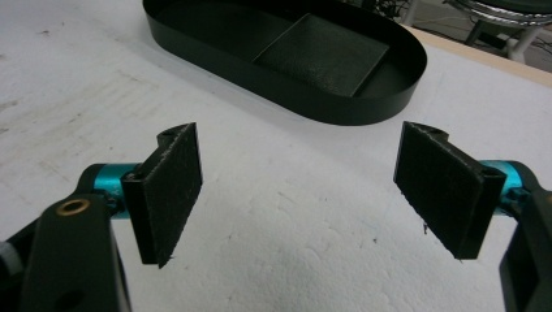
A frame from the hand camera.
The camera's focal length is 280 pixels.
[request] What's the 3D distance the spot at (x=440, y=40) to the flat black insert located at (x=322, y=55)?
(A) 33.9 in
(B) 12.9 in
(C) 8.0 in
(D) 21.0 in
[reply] (C)
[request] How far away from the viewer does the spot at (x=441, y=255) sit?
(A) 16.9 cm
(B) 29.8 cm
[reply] (A)
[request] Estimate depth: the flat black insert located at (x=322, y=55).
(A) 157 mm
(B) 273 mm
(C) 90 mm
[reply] (B)
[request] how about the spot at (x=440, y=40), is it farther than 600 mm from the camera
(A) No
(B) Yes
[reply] (A)
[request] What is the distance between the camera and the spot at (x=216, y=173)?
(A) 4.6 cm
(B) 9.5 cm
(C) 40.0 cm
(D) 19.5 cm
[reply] (D)
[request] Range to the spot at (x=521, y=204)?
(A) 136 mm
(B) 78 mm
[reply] (B)
